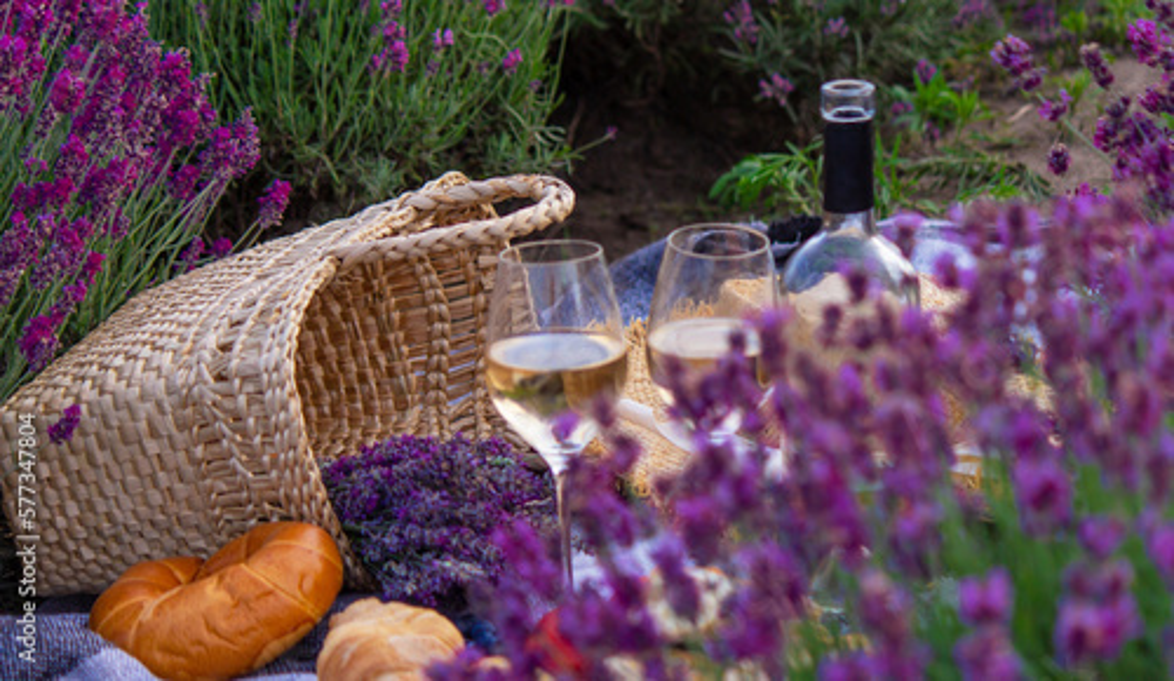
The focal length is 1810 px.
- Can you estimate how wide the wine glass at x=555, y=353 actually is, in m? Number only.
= 0.080
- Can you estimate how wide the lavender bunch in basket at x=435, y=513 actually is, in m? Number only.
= 0.145
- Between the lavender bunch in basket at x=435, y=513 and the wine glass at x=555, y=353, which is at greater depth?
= lavender bunch in basket
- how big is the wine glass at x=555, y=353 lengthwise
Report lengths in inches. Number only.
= 7.8
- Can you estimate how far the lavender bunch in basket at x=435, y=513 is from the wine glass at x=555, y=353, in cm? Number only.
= 21.9
